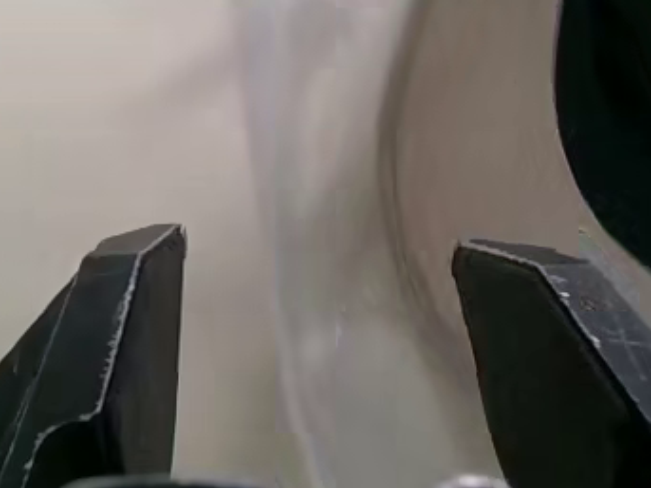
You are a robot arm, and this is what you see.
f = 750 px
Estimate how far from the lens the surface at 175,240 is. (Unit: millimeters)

It's 100 mm away.

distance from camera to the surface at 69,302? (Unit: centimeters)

About 7.3 cm from the camera.

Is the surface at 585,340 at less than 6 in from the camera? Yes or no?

Yes

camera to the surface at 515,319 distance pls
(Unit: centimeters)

It's about 8.8 cm away.

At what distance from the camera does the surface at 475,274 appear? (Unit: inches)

Approximately 4.0 in.

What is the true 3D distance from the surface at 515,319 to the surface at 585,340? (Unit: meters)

Around 0.015 m, point to point.

